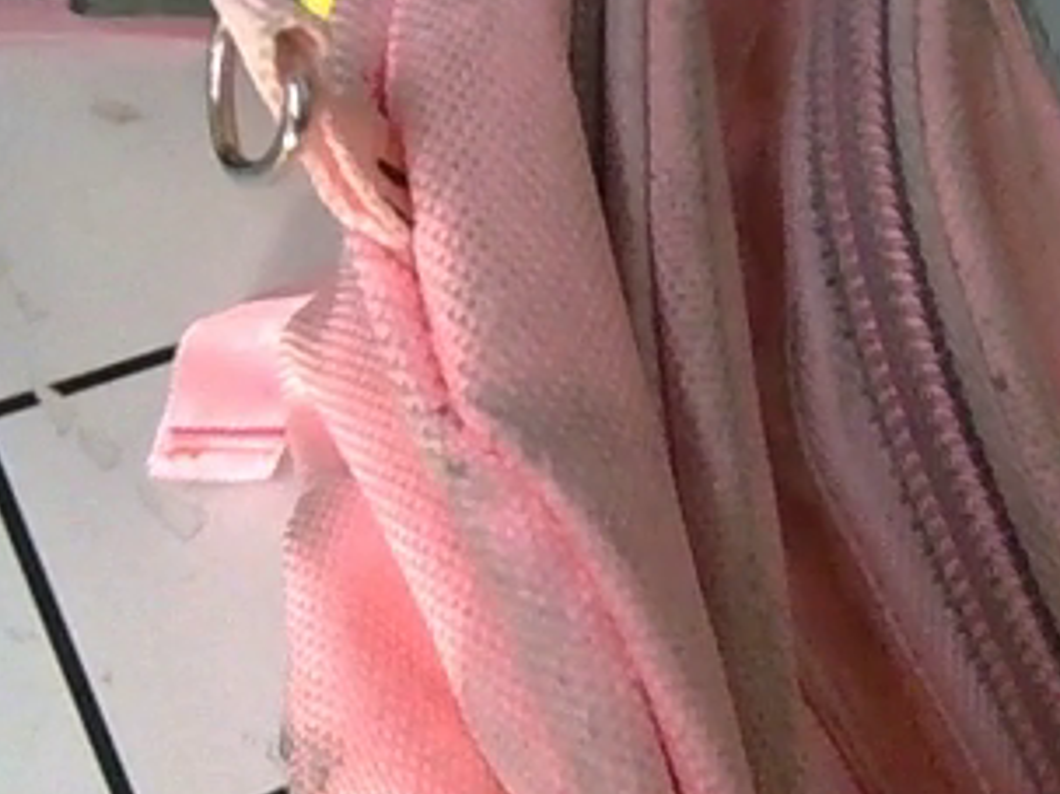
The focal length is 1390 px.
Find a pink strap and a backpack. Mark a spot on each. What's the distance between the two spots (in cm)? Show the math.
Pink strap: pixel (229, 421), depth ≈ 29.8 cm
Backpack: pixel (949, 397), depth ≈ 11.0 cm
Gap in the image plane ≈ 12.3 cm
Depth gap = 29.8 - 11.0 = 18.8 cm
Total distance = √(gap in the image plane² + depth gap²) = √(12.3² + 18.8²) = 22.5 cm
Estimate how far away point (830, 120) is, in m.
0.12
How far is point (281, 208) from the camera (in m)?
0.32
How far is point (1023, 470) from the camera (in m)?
0.11
